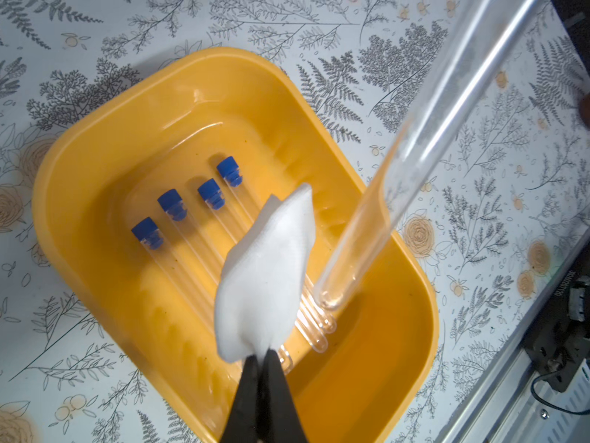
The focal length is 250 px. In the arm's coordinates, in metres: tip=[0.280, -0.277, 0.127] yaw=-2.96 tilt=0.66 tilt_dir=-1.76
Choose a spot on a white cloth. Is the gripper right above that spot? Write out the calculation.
White cloth: pixel (258, 296)
Going straight down, the gripper lands at: (221, 307)
Offset right in the picture ≈ -0.002 m
Offset up in the picture ≈ 0.024 m
Picture right, in the arm's axes = (cos(yaw), sin(yaw)) = (cos(-2.96), sin(-2.96)) = (-0.984, -0.181)
Picture up, in the arm's axes = (-sin(yaw), cos(yaw)) = (0.181, -0.984)
Move = offset right * picture right + offset up * picture up = -0.002 * (-0.984, -0.181) + 0.024 * (0.181, -0.984) = (0.006, -0.023) m
New position = tip + move = (0.280, -0.277) + (0.006, -0.023) = (0.286, -0.300) m
Distance to move = sqrt(0.006^2 + (-0.023)^2) = 0.024 m
Lined up (within 0.02 m)? 0.024 >= 0.02, so no
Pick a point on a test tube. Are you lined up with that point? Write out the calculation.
Test tube: pixel (229, 170)
Going straight down, the gripper lands at: (221, 307)
Offset right in the picture ≈ 0.001 m
Offset up in the picture ≈ 0.100 m
Picture right, in the arm's axes = (cos(yaw), sin(yaw)) = (cos(-2.96), sin(-2.96)) = (-0.984, -0.181)
Picture up, in the arm's axes = (-sin(yaw), cos(yaw)) = (0.181, -0.984)
Move = offset right * picture right + offset up * picture up = 0.001 * (-0.984, -0.181) + 0.100 * (0.181, -0.984) = (0.017, -0.099) m
New position = tip + move = (0.280, -0.277) + (0.017, -0.099) = (0.297, -0.376) m
Distance to move = sqrt(0.017^2 + (-0.099)^2) = 0.100 m
Lined up (within 0.02 m)? 0.100 >= 0.02, so no
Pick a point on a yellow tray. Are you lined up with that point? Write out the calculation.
Yellow tray: pixel (221, 105)
Going straight down, the gripper lands at: (221, 307)
Offset right in the picture ≈ -0.006 m
Offset up in the picture ≈ 0.144 m
Picture right, in the arm's axes = (cos(yaw), sin(yaw)) = (cos(-2.96), sin(-2.96)) = (-0.984, -0.181)
Picture up, in the arm's axes = (-sin(yaw), cos(yaw)) = (0.181, -0.984)
Move = offset right * picture right + offset up * picture up = -0.006 * (-0.984, -0.181) + 0.144 * (0.181, -0.984) = (0.032, -0.141) m
New position = tip + move = (0.280, -0.277) + (0.032, -0.141) = (0.312, -0.418) m
Distance to move = sqrt(0.032^2 + (-0.141)^2) = 0.145 m
Lined up (within 0.02 m)? 0.145 >= 0.02, so no
